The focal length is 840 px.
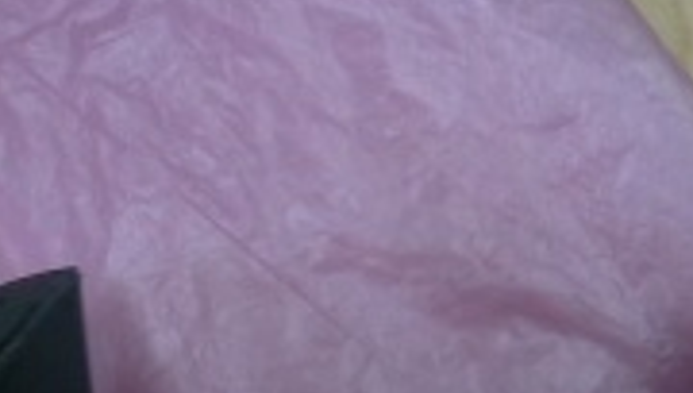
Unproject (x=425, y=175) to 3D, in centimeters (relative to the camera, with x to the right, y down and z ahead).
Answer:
(1.0, -0.2, 10.3)

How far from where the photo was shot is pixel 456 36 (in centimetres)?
12.4

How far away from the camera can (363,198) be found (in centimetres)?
10.1

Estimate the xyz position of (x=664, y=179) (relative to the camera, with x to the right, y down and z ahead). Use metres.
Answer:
(0.037, -0.002, 0.098)

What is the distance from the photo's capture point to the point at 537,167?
0.10 metres

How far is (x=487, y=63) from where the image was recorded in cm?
12.2

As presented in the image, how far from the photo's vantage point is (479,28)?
12.4 cm

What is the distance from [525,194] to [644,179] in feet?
0.05

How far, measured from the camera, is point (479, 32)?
0.405 feet

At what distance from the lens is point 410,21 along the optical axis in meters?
0.12

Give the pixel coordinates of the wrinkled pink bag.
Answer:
(309, 267)

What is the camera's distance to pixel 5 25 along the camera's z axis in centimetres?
11.9
